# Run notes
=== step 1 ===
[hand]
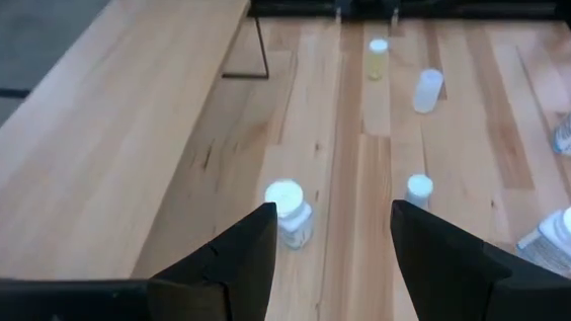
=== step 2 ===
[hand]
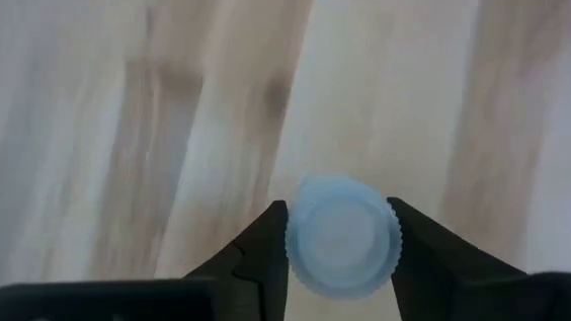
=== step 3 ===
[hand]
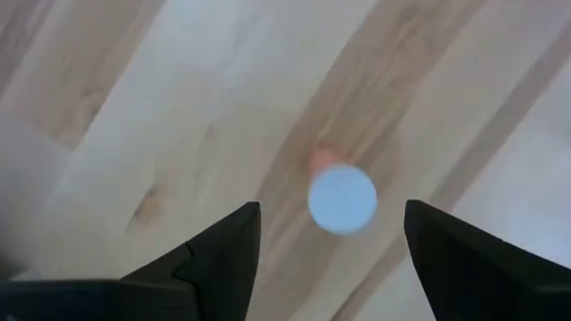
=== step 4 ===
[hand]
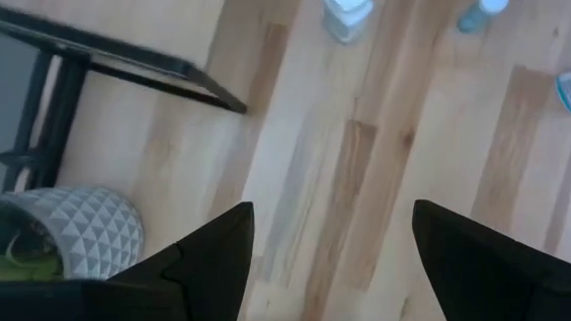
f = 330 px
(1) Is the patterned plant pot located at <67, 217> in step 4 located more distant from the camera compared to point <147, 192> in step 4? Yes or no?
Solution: no
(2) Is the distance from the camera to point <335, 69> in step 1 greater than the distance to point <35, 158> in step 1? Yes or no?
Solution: yes
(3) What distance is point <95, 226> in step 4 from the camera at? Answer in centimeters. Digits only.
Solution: 32.1
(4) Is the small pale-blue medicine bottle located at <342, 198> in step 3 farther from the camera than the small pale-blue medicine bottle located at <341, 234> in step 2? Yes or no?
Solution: yes
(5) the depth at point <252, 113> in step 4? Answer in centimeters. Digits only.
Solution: 39.4
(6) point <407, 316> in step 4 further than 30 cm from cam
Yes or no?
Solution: yes
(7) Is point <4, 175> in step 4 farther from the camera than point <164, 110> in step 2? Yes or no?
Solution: yes
